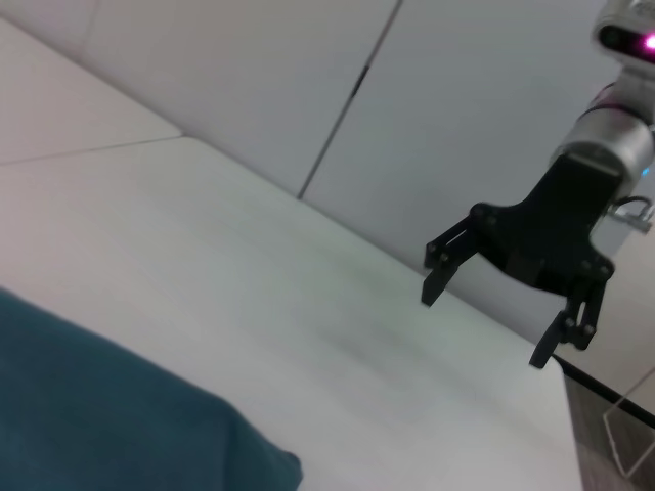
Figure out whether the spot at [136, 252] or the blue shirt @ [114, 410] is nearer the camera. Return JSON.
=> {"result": "blue shirt @ [114, 410]"}
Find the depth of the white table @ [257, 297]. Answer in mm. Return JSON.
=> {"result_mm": 557}
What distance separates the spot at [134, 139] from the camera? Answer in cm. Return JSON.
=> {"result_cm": 75.0}
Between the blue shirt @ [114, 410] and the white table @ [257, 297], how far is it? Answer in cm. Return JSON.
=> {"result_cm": 22.0}
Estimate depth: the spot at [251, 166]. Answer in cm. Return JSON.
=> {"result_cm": 85.6}
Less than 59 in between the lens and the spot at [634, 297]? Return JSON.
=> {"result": false}
